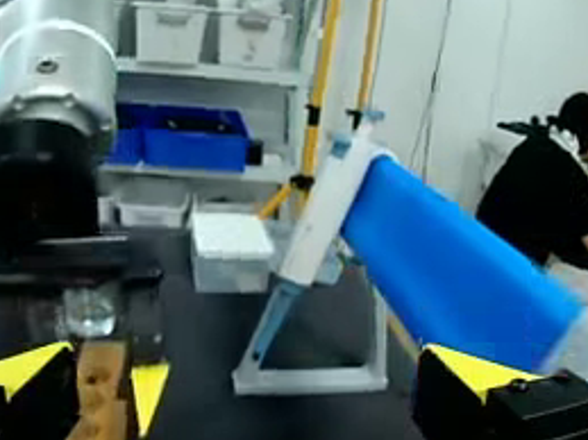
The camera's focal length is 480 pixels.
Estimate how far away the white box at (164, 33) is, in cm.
182.5
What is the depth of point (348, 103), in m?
2.449
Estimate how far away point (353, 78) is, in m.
2.413
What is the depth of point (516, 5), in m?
2.440
